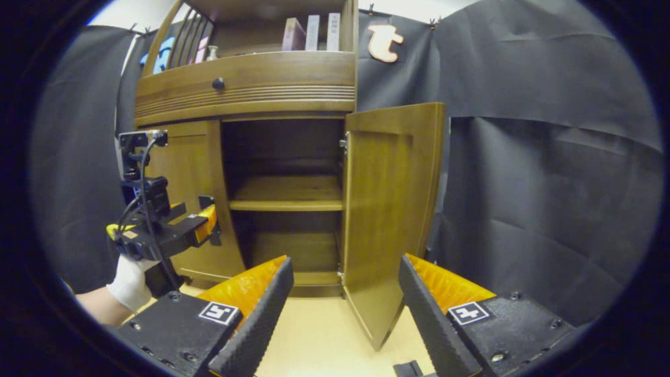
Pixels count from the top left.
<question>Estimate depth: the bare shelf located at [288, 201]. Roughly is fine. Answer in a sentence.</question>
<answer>From the lens, the bare shelf located at [288, 201] is about 49 cm away.</answer>
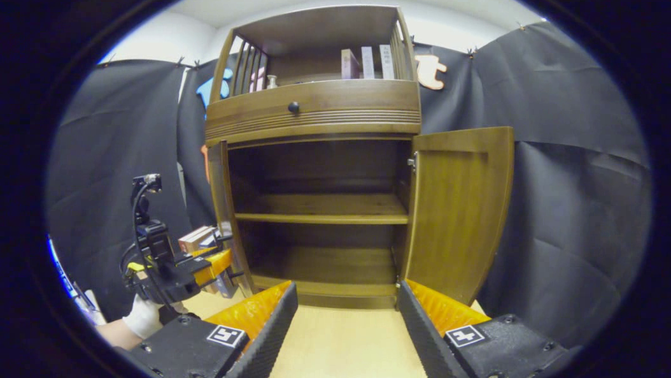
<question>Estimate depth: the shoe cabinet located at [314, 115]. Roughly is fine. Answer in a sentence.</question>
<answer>From the lens, the shoe cabinet located at [314, 115] is about 44 cm away.</answer>
